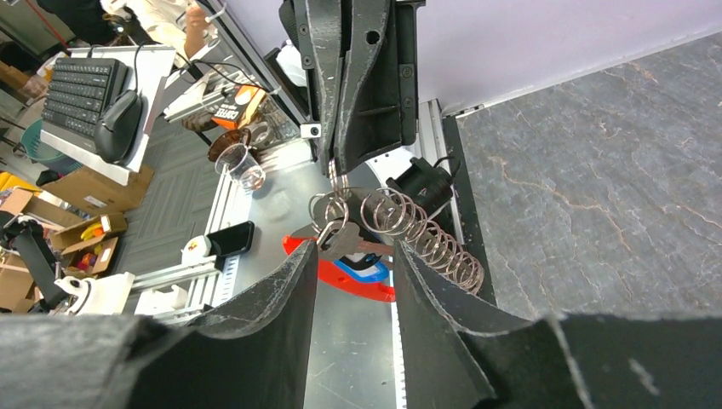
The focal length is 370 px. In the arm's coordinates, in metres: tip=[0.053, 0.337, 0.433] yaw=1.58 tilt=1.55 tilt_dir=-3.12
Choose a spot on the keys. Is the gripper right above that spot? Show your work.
Keys: pixel (337, 237)
Where the gripper would land: (491, 406)
Gap right in the image: about -0.016 m
Gap up in the image: about 0.019 m
Image right, in the arm's axes = (cos(yaw), sin(yaw)) = (cos(1.58), sin(1.58)) = (-0.009, 1.000)
Image up, in the arm's axes = (-sin(yaw), cos(yaw)) = (-1.000, -0.009)
Move = gap right * image right + gap up * image up = -0.016 * (-0.009, 1.000) + 0.019 * (-1.000, -0.009) = (-0.019, -0.016) m
Target = tip + move = (0.053, 0.337) + (-0.019, -0.016) = (0.034, 0.321) m
Distance to move = sqrt((-0.019)^2 + (-0.016)^2) = 0.025 m
Lined up (within 0.02 m)? 0.025 >= 0.02, so no
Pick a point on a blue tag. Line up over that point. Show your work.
Blue tag: pixel (368, 273)
Where the gripper would land: (491, 406)
Gap right in the image: about -0.020 m
Gap up in the image: about 0.022 m
Image right, in the arm's axes = (cos(yaw), sin(yaw)) = (cos(1.58), sin(1.58)) = (-0.009, 1.000)
Image up, in the arm's axes = (-sin(yaw), cos(yaw)) = (-1.000, -0.009)
Move = gap right * image right + gap up * image up = -0.020 * (-0.009, 1.000) + 0.022 * (-1.000, -0.009) = (-0.022, -0.020) m
Target = tip + move = (0.053, 0.337) + (-0.022, -0.020) = (0.031, 0.317) m
Distance to move = sqrt((-0.022)^2 + (-0.020)^2) = 0.030 m
Lined up before the move (within 0.02 m)? 0.030 >= 0.02, so no
